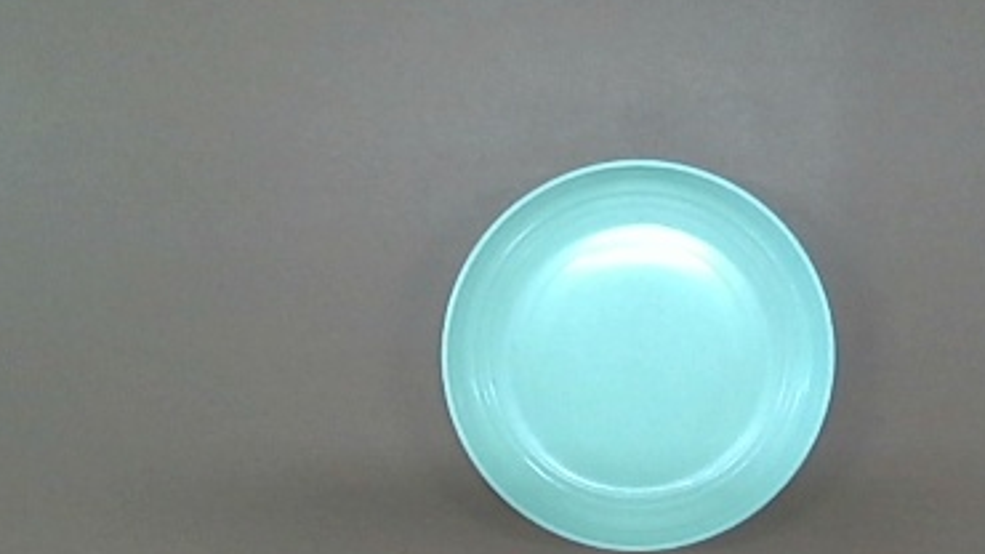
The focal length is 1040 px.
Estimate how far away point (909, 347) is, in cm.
54.3
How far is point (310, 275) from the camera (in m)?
0.545
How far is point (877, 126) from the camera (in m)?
0.535
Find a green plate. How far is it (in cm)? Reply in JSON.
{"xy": [642, 358], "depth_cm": 54.0}
